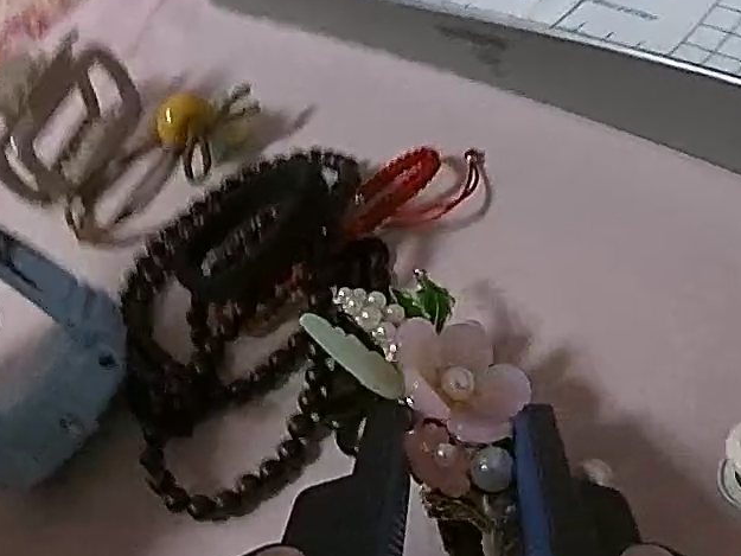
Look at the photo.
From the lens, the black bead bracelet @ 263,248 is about 15.9 centimeters away.
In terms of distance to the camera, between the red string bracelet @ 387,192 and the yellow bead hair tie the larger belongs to the yellow bead hair tie.
